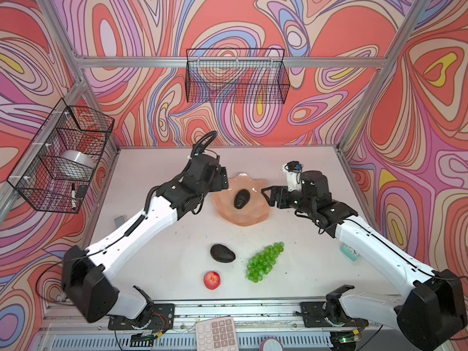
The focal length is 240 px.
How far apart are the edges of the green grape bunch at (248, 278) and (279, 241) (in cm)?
18.8
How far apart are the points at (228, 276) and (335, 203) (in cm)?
44.6
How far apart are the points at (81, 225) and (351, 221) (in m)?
0.979
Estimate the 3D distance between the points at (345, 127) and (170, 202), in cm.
106.3
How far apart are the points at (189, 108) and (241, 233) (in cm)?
61.0
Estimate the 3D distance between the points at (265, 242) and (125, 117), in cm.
84.4
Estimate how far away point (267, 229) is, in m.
0.945
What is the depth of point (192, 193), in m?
0.541
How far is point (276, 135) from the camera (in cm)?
123.8
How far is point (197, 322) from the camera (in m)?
0.741
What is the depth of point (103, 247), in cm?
43.0
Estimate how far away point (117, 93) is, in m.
1.033
